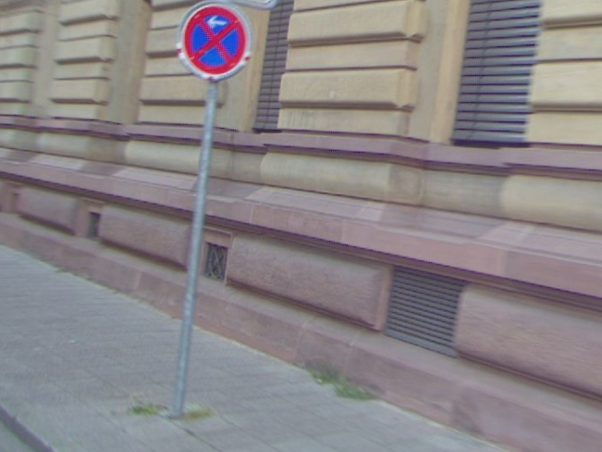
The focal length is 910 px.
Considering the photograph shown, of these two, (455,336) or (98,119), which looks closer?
(455,336)

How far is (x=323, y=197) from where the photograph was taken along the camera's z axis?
7788 millimetres

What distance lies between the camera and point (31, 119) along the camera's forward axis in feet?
50.9

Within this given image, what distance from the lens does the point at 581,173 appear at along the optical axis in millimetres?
5435

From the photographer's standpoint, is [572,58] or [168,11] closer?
[572,58]

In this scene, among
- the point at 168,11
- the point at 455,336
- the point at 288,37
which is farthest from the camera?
the point at 168,11

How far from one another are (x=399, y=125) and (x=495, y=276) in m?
1.79

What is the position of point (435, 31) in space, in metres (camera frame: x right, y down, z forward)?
(1.07, -1.51, 7.25)

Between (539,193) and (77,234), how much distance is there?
798cm

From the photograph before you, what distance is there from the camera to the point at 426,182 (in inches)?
284

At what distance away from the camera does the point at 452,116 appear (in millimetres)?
7293

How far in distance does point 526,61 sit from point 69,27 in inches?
348

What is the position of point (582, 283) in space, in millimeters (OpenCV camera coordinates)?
(1620, 328, 5095)

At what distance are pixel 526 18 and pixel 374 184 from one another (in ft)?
5.64

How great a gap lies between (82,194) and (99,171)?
0.39m

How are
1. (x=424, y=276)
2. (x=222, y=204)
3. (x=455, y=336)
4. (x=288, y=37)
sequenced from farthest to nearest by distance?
(x=288, y=37), (x=222, y=204), (x=424, y=276), (x=455, y=336)

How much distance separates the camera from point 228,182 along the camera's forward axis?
10054 millimetres

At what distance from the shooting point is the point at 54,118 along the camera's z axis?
1553 cm

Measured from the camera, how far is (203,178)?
991 centimetres

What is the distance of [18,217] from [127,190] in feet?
13.3

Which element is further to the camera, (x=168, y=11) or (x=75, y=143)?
(x=75, y=143)

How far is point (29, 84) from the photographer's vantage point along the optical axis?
1548 centimetres

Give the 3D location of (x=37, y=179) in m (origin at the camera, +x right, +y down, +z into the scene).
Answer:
(-3.61, -0.65, 14.05)
